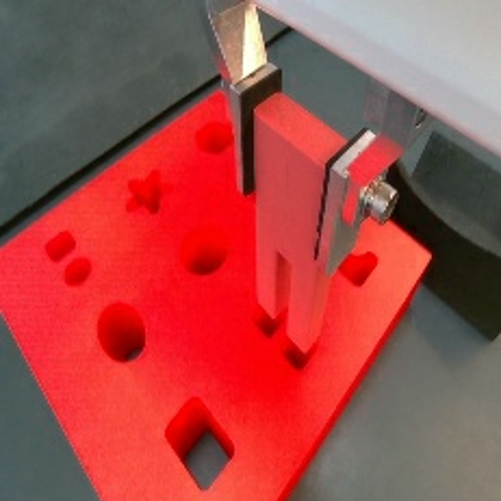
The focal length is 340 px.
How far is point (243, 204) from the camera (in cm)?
26.3
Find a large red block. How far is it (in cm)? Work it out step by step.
Position in the image: (137, 326)
Opposite edges: (39, 219), (325, 435)
Span in the image = √((325 − 39)² + (435 − 219)²) = 358 px
Physical span ≈ 23.4 cm
Depth = focal length × physical span ÷ span in the image = 340 × 23.4 ÷ 358 = 22.2 cm
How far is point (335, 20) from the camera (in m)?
0.076
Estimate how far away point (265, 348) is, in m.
0.210
